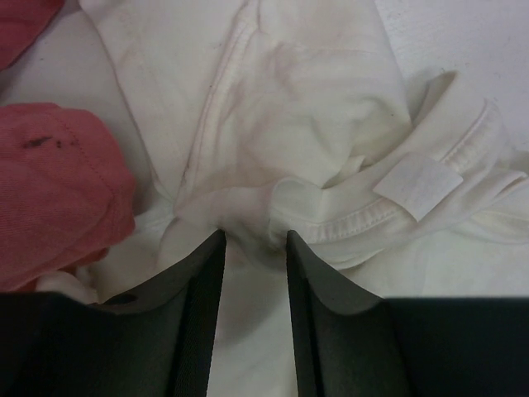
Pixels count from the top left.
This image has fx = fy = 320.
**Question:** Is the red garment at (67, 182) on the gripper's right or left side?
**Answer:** Left

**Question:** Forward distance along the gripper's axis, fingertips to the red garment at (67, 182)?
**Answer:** 1.3 cm

